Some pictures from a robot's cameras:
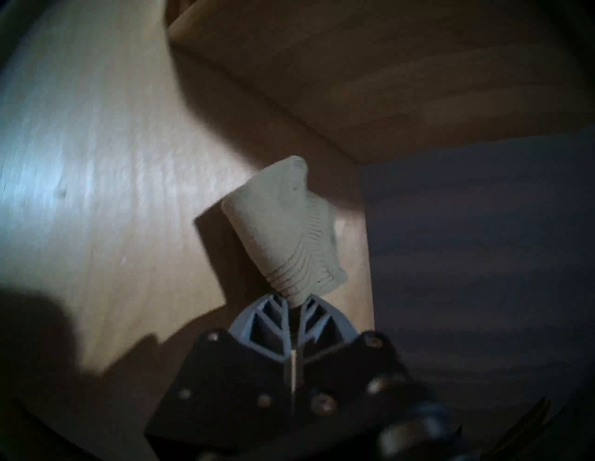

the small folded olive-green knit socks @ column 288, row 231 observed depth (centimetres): 11
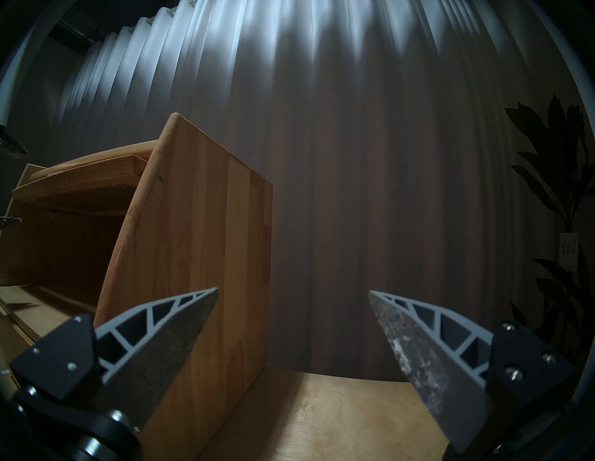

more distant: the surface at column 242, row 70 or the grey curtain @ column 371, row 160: surface at column 242, row 70
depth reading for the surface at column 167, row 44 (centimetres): 126
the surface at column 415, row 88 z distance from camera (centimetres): 93
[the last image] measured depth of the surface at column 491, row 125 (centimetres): 86
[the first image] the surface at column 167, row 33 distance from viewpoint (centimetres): 10
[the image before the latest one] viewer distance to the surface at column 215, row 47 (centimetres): 11
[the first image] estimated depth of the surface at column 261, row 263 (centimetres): 11
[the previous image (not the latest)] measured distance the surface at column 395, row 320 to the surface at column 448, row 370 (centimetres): 29
